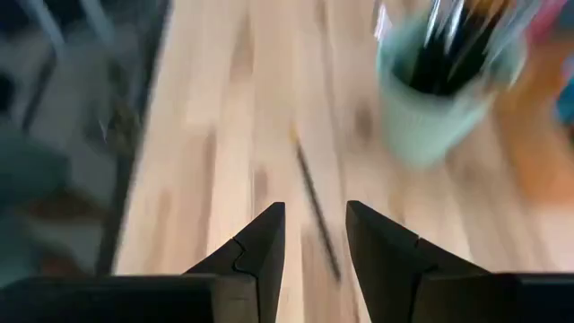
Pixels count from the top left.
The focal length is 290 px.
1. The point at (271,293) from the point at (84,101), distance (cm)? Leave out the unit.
200.0
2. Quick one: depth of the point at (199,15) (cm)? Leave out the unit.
45.6
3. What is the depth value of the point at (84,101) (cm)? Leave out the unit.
164.2
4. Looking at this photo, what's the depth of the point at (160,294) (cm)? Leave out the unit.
3.5
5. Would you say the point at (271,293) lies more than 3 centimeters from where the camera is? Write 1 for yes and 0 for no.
1
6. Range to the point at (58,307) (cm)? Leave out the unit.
3.5
